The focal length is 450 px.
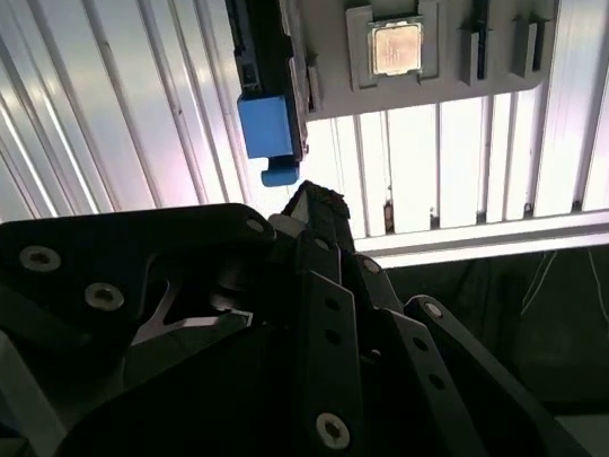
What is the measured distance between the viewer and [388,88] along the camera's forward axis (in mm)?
332

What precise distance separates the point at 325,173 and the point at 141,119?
0.513ft

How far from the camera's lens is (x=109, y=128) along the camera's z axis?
36.1 cm

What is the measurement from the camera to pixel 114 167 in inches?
14.92

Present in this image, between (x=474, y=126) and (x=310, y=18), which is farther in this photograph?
(x=474, y=126)

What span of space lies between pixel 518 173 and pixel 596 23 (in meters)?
0.116

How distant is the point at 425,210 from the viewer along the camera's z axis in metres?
0.395

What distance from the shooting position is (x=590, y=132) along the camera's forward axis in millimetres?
358

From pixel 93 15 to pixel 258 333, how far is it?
0.322m

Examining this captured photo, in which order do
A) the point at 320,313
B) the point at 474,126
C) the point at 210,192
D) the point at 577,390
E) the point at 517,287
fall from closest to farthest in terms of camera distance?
the point at 320,313
the point at 474,126
the point at 210,192
the point at 517,287
the point at 577,390

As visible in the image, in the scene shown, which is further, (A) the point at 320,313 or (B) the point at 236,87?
(B) the point at 236,87

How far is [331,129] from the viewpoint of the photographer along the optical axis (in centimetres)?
35.8

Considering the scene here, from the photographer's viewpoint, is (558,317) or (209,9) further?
(558,317)

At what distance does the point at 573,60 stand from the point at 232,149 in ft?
0.865

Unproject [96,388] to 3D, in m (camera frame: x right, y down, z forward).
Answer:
(-0.034, 0.026, 0.070)

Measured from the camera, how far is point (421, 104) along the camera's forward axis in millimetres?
340

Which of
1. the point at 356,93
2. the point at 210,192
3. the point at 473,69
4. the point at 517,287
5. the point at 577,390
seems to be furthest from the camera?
the point at 577,390

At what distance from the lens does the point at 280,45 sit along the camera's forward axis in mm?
181

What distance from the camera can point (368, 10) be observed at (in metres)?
0.298

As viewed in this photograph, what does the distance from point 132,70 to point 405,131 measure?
8.54 inches

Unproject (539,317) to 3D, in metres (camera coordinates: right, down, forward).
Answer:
(0.788, 0.299, 1.510)

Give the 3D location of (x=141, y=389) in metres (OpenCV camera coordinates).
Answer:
(-0.025, 0.024, 0.066)
